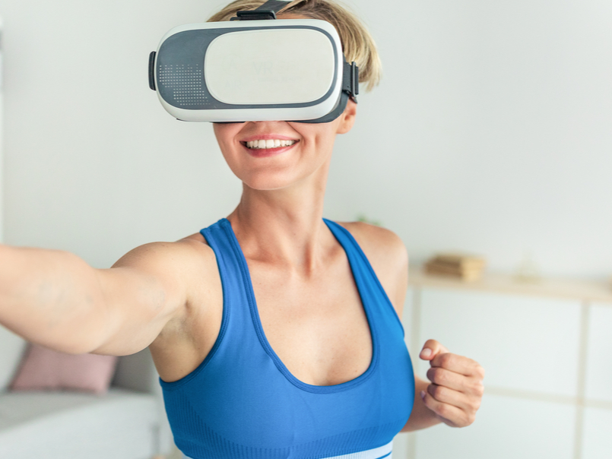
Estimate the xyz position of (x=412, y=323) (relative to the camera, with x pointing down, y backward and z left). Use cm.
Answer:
(41, -336, -46)

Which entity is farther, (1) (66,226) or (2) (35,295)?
(1) (66,226)

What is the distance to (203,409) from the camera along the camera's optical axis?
0.87m

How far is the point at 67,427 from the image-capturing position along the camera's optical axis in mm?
2906

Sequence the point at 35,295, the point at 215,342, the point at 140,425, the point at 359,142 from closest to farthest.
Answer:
the point at 35,295
the point at 215,342
the point at 140,425
the point at 359,142

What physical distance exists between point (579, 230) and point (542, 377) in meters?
0.73

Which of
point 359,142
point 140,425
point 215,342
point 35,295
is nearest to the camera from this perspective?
point 35,295

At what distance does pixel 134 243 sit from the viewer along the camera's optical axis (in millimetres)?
4018

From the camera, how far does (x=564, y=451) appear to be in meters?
3.23

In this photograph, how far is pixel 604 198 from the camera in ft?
11.5

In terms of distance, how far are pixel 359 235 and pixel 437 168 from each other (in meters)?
2.65

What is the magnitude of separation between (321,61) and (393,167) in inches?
124

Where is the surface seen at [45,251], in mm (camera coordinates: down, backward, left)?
(17, -579, 200)

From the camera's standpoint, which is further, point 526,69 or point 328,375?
point 526,69

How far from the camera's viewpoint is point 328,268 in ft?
3.38

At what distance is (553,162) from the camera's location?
11.7ft

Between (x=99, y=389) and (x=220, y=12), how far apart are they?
101 inches

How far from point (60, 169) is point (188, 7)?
1.09 metres

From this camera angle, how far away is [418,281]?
3.35 meters

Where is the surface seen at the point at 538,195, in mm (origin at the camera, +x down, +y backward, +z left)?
(-152, -3590, -1055)

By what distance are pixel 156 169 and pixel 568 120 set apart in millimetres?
1984

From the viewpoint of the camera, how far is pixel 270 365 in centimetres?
87
